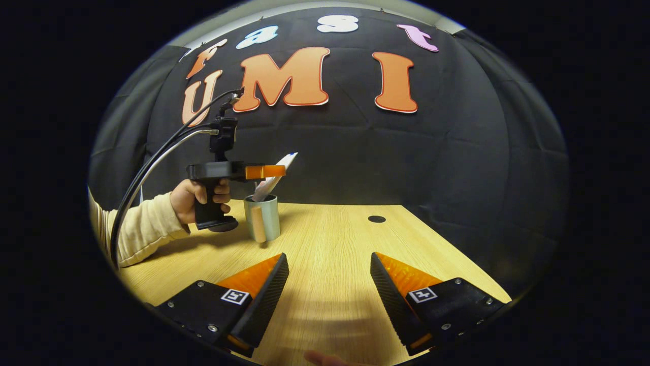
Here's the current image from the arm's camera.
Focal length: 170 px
<question>Estimate, in the real 3D scene, the distance from the wooden desktop near x=330, y=243 to the cup near x=261, y=217. Give it in m. Just the number.</question>
<answer>0.15</answer>
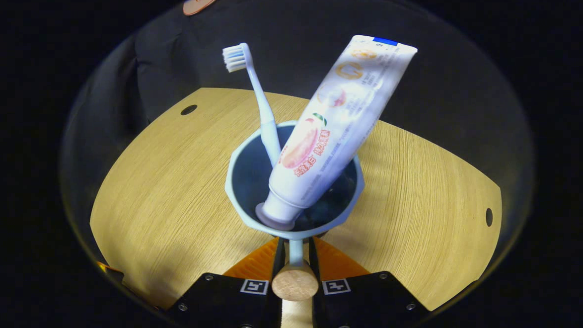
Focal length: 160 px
<question>Estimate, in the real 3D scene, the distance from point x=281, y=115 to point x=383, y=123. Give it in m. Just the number.</question>
<answer>0.25</answer>
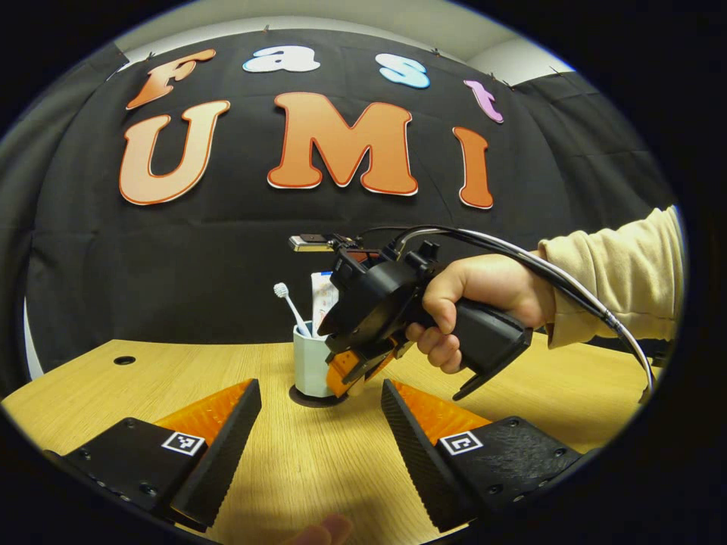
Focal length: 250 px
<question>Estimate, in the real 3D scene, the distance from point x=478, y=342 to the pale cup near x=312, y=363. Give it in m. Just the number.</question>
<answer>0.20</answer>
